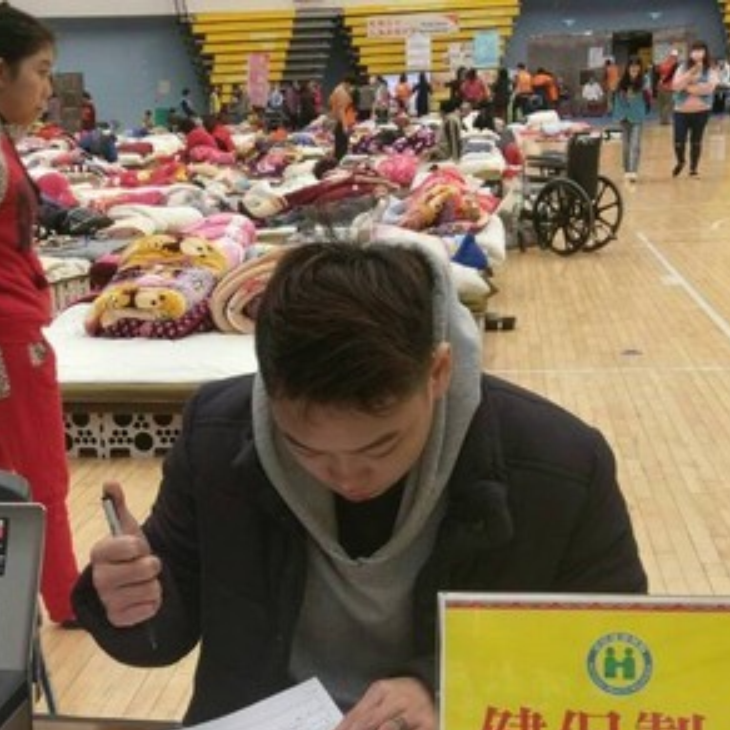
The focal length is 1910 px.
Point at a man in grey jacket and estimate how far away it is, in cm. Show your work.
Location: (353, 503)
Edge pixels: (133, 663), (518, 388)
Apparent size = √((518 − 133)² + (663 − 388)²) = 473 px
Actual size ≈ 45.2 cm
Depth = focal length × actual size ÷ apparent size = 1910 × 45.2 ÷ 473 = 182.5 cm
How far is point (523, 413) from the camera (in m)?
1.838
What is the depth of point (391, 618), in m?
1.895
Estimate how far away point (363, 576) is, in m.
1.883
